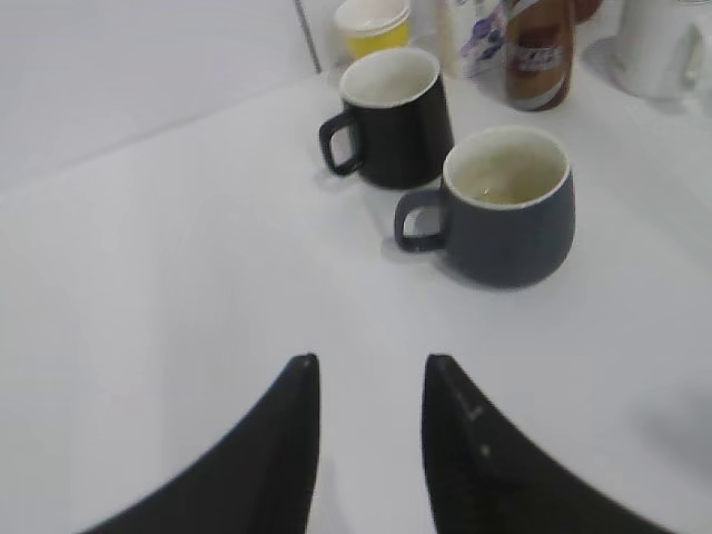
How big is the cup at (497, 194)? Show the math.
Actual span ≈ 10.6 cm
Edge pixels: (464, 273), (526, 127)
Apparent span = sqrt((526 - 464)^2 + (273 - 127)^2) = 159 px
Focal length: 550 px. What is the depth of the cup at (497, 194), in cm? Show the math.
Distance from the camera = focal length * actual span / apparent span = 550 * 10.6 / 159 = 36.7 cm
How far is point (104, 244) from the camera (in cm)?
49.7
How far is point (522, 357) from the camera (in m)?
0.34
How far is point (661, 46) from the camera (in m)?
0.45
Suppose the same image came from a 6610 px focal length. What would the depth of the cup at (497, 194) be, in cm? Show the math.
Distance from the camera = focal length * actual span / apparent span = 6610 * 10.6 / 159 = 440.7 cm
